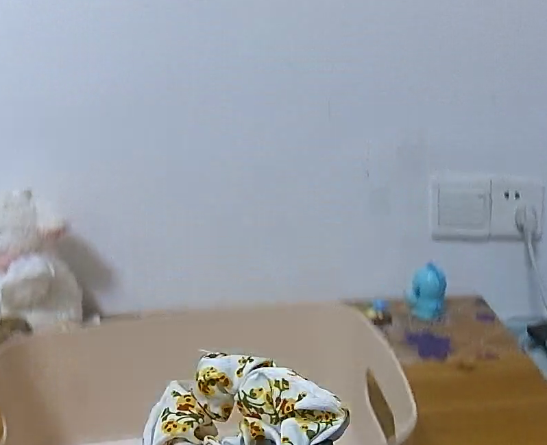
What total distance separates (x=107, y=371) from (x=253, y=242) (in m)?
0.340

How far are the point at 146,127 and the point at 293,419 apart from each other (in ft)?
1.977

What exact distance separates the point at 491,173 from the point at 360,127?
0.190 metres

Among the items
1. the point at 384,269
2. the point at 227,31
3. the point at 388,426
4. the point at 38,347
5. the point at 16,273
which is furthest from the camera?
the point at 384,269

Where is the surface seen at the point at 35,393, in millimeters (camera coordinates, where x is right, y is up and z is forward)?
(-202, -134, 379)

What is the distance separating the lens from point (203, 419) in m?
0.136

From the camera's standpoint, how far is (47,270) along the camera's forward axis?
61.1 centimetres

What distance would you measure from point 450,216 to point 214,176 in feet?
1.056

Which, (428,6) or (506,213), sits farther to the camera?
(506,213)

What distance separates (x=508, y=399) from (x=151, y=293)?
0.504m

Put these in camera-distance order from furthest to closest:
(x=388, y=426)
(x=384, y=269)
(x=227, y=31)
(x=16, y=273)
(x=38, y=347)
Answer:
(x=384, y=269), (x=227, y=31), (x=16, y=273), (x=38, y=347), (x=388, y=426)

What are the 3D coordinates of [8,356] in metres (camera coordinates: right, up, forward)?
(-0.214, -0.097, 0.361)

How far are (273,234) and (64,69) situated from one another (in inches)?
14.97

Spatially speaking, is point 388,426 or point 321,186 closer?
point 388,426

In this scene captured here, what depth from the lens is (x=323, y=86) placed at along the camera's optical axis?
0.651 metres

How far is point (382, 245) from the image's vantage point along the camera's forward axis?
2.271 ft

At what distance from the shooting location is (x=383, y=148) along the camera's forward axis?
66.3 cm

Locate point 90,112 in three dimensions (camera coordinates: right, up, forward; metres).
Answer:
(-0.251, 0.161, 0.671)

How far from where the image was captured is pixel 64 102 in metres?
0.668

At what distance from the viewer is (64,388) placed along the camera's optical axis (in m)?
0.389

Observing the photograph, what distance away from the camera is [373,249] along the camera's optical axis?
0.694 m

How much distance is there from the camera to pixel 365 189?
0.677 meters

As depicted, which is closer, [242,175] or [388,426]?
[388,426]
